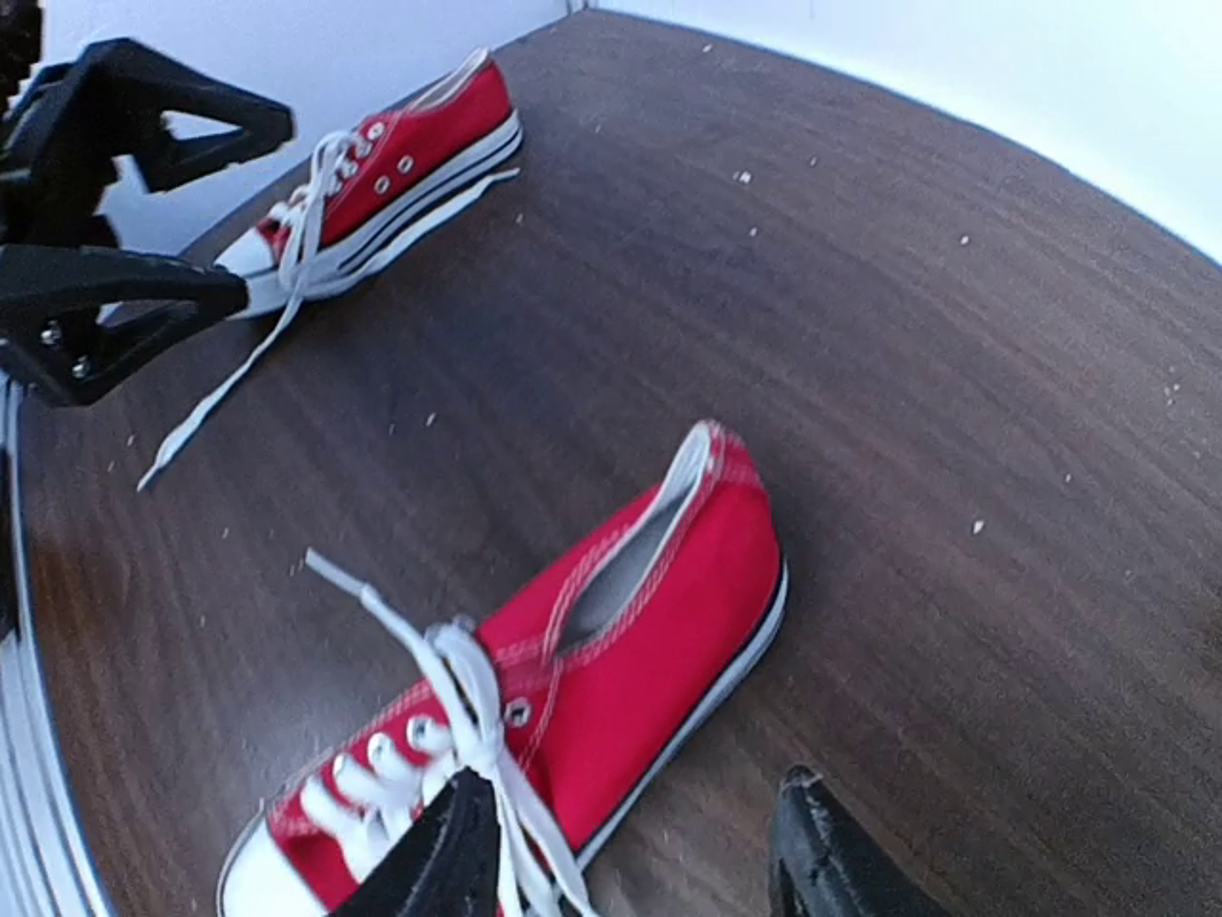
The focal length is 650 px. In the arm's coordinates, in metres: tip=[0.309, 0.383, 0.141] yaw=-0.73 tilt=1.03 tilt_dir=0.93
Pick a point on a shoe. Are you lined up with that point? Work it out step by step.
Shoe: pixel (579, 688)
Going straight down, the gripper lands at: (687, 828)
Gap right in the picture ≈ -0.029 m
Gap up in the picture ≈ 0.043 m
Picture right, in the arm's axes = (cos(yaw), sin(yaw)) = (cos(-0.73), sin(-0.73)) = (0.745, -0.667)
Picture up, in the arm's axes = (-sin(yaw), cos(yaw)) = (0.667, 0.745)
Move = gap right × picture right + gap up × picture up = -0.029 × (0.745, -0.667) + 0.043 × (0.667, 0.745) = (0.007, 0.051) m
Target = tip + move = (0.309, 0.383) + (0.007, 0.051) = (0.316, 0.434) m
Distance to move = √(0.007² + 0.051²) = 0.051 m
Lined up (within 0.02 m)? 0.051 ≥ 0.02, so no
